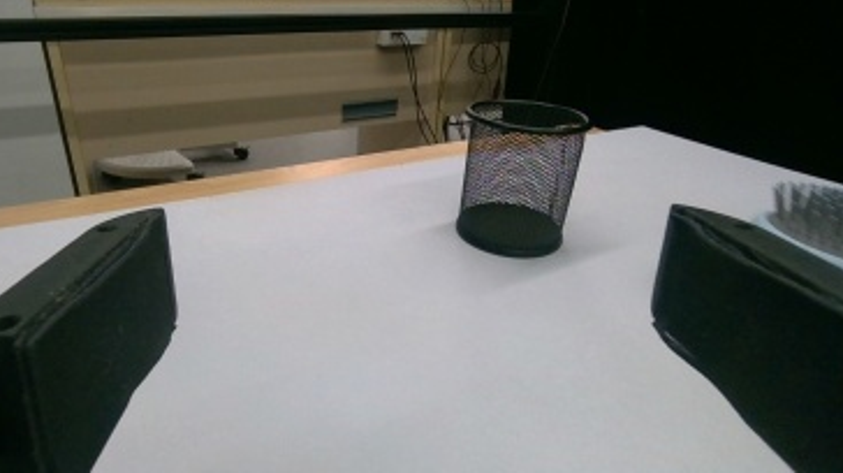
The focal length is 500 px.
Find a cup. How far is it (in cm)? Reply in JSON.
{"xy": [526, 133], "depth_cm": 33.2}
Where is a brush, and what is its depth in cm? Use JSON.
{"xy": [807, 221], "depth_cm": 43.1}
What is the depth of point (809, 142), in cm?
112.0
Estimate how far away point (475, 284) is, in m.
0.338
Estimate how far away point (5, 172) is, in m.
1.253
